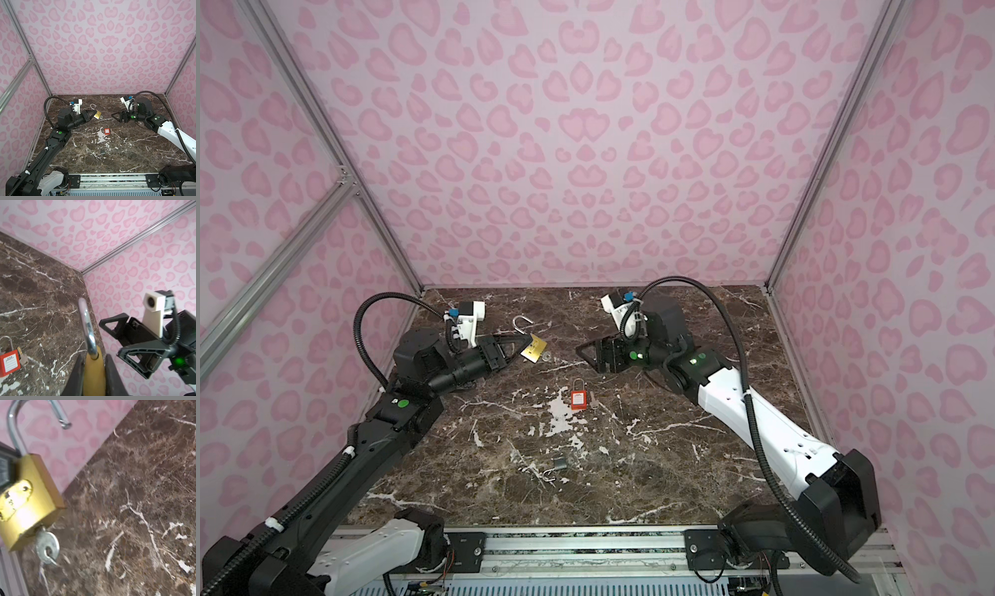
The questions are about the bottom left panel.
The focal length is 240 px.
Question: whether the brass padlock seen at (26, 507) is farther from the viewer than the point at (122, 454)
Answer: No

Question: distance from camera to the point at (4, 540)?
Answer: Somewhere near 6.9 inches.

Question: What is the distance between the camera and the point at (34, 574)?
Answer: The depth is 24.7 inches.

